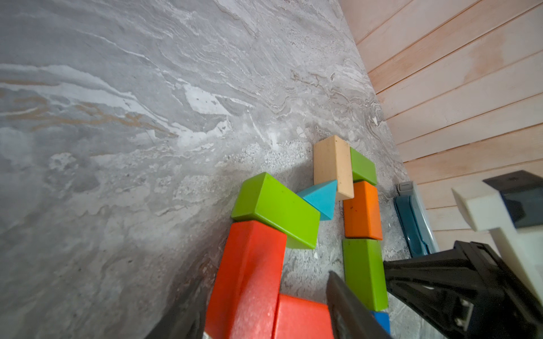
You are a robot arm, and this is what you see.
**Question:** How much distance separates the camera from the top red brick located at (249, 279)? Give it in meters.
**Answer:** 0.099 meters.

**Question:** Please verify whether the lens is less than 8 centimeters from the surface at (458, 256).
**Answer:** Nope.

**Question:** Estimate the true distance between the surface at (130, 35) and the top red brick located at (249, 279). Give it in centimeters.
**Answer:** 15.4 centimeters.

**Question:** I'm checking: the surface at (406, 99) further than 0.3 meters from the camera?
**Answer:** Yep.

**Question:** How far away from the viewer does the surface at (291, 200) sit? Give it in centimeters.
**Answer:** 13.3 centimeters.

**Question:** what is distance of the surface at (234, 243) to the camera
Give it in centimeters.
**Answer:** 11.2 centimeters.

